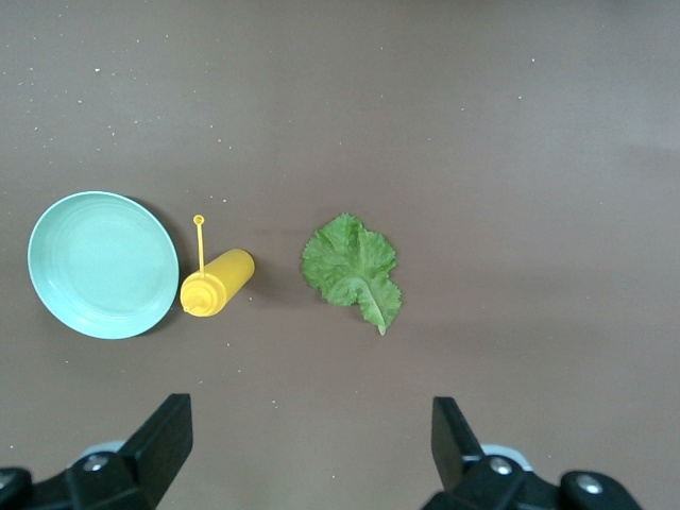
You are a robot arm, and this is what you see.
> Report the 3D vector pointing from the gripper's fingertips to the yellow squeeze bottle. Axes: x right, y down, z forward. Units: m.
(-0.124, -0.027, 0.248)
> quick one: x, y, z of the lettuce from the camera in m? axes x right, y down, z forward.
(0.007, 0.004, 0.547)
